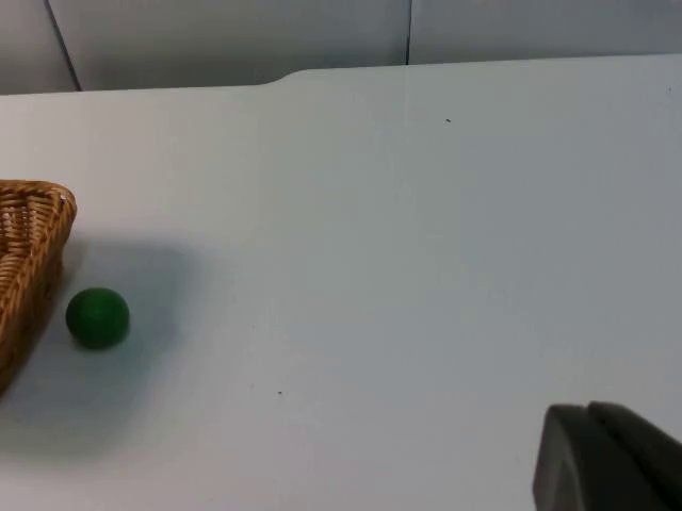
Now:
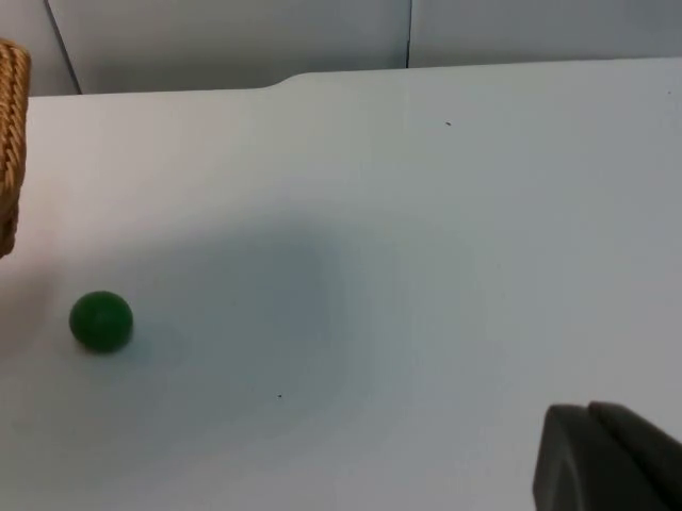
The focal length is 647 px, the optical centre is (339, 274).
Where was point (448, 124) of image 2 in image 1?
[448, 120]
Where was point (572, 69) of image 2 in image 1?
[572, 67]
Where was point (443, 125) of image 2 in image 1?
[442, 122]
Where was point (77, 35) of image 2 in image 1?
[76, 33]
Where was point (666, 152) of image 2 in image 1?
[666, 150]
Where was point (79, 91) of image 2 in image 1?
[78, 89]
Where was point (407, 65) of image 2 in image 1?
[407, 62]
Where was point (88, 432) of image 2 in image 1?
[85, 429]
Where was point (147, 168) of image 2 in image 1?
[145, 166]
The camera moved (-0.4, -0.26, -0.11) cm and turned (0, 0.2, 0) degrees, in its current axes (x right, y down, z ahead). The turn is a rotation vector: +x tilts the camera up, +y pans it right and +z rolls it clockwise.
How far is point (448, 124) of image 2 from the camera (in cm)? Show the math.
In image 1: (448, 120)
Lens distortion: small
Corrected for the turn = (448, 120) rotated by (0, -0.2, 0) degrees = (446, 120)
Disparity in y = 120 - 124 = -4 px, too small to triangulate
Depth by eye ~ 69.6 cm
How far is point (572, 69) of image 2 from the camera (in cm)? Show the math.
In image 1: (572, 67)
Lens distortion: small
Corrected for the turn = (572, 67) rotated by (0, -0.2, 0) degrees = (569, 67)
Disparity in x = 569 - 572 = -3 px, too small to triangulate
Depth by eye ~ 76.7 cm
